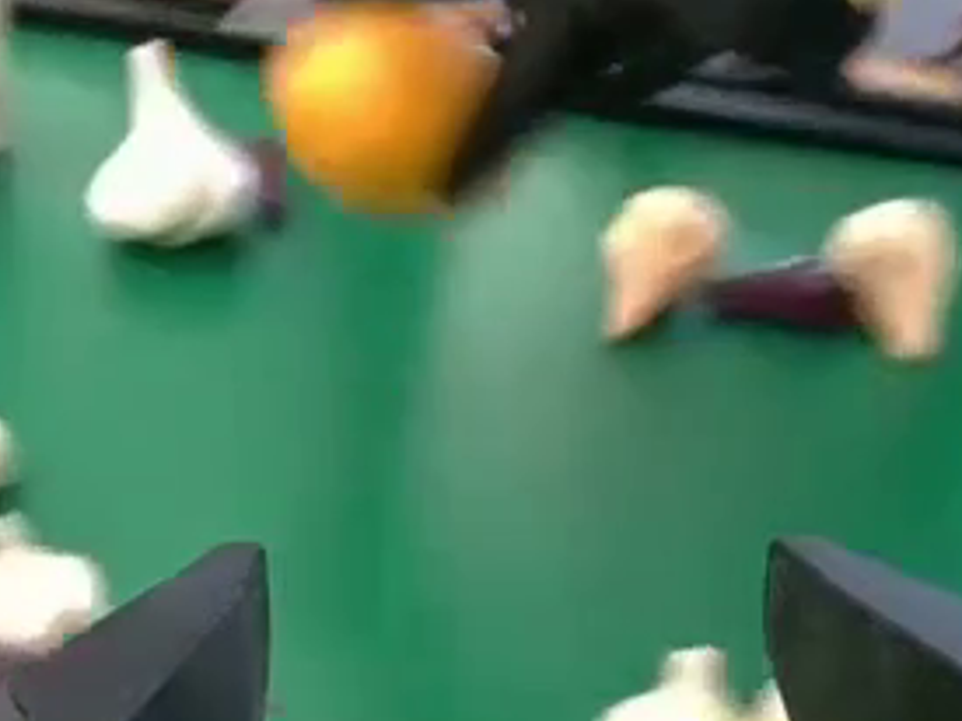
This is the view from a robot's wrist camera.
- What's the minimum gripper opening that fits around the garlic clove located at x=893, y=243 (inches)?
= 1.8
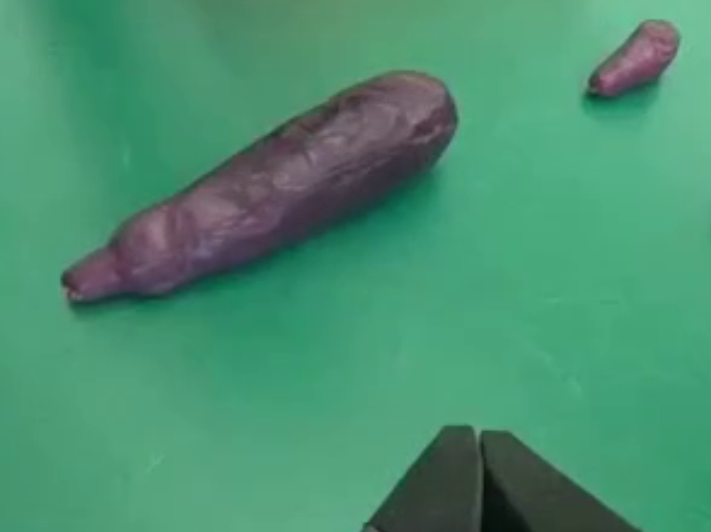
- What's the minimum gripper opening that fits around the long dark purple eggplant located at x=366, y=141 (inches)?
= 1.4
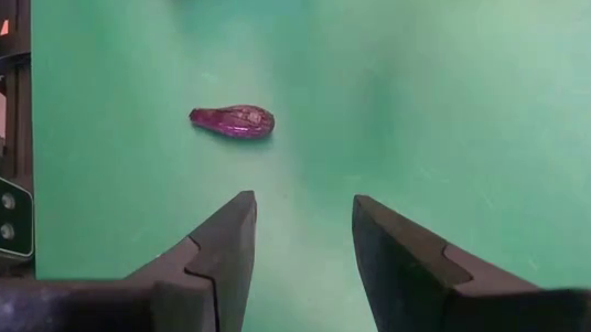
- What's the minimum gripper opening that fits around the long purple eggplant located at x=244, y=121 (inches)?
= 0.8
